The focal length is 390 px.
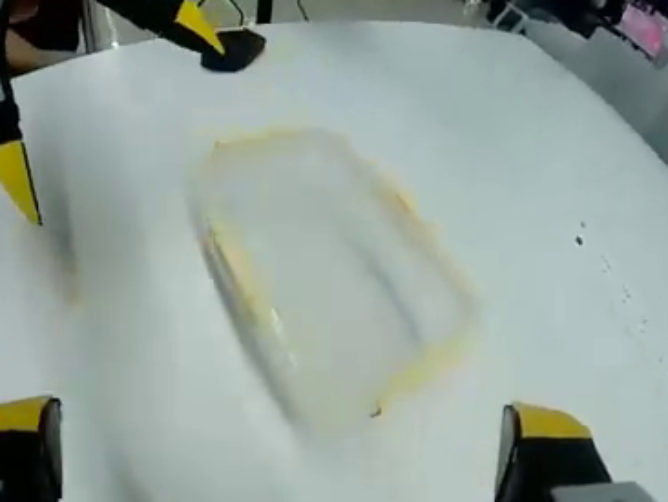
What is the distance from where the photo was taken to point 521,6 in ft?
5.734

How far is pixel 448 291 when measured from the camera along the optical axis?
29.2cm

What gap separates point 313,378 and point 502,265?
19.6 centimetres

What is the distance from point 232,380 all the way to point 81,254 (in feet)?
0.475

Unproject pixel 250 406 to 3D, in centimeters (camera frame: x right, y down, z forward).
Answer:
(-4.6, 9.3, 21.1)

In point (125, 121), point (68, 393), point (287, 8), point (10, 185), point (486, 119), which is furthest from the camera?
point (287, 8)

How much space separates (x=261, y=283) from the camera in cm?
26.0

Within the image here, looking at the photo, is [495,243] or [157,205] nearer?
[157,205]

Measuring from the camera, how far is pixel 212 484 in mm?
178

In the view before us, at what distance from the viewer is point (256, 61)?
0.435 metres

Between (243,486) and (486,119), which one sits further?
(486,119)

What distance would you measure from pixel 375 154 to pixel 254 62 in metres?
0.206

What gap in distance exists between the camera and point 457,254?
0.315 meters

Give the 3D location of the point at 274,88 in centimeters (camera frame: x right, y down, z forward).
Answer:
(-6.4, -18.4, 40.4)

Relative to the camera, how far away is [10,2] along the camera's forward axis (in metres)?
0.115

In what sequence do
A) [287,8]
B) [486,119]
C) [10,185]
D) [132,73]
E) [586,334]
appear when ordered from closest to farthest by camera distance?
[10,185] → [586,334] → [132,73] → [486,119] → [287,8]

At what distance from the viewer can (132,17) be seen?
0.174 m

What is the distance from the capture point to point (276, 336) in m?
0.241

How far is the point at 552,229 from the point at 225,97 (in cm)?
37.9

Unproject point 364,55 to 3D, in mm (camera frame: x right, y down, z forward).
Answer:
(51, -277, 501)

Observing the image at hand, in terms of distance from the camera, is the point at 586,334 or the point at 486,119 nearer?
the point at 586,334

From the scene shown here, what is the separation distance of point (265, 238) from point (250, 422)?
135 mm

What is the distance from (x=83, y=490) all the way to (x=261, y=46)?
0.492 meters
